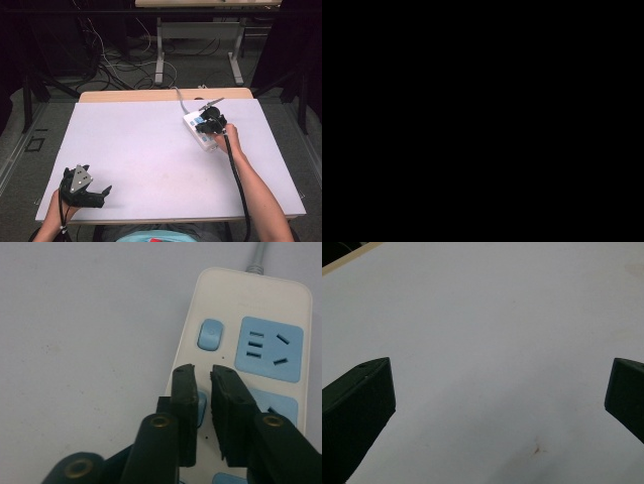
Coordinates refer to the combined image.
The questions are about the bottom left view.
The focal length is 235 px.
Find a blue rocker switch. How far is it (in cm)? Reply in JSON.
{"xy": [210, 334], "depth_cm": 12.7}
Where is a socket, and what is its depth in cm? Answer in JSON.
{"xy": [271, 348], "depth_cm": 12.4}
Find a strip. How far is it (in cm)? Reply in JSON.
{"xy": [271, 311], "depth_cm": 13.3}
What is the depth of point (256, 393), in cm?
11.5
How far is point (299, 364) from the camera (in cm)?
12.1
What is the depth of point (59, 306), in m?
0.17
